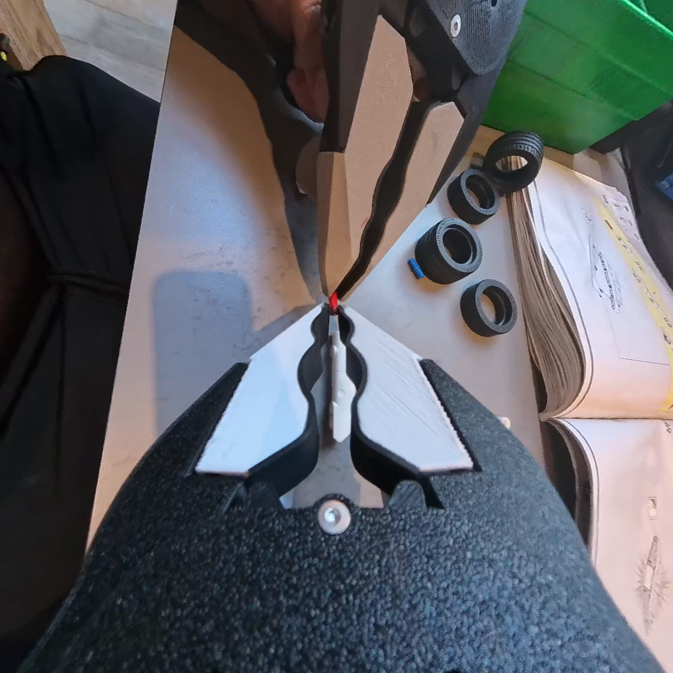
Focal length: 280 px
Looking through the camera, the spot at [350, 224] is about 122 mm away.
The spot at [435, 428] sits 73 mm from the camera.
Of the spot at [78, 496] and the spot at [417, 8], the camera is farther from the spot at [78, 496].
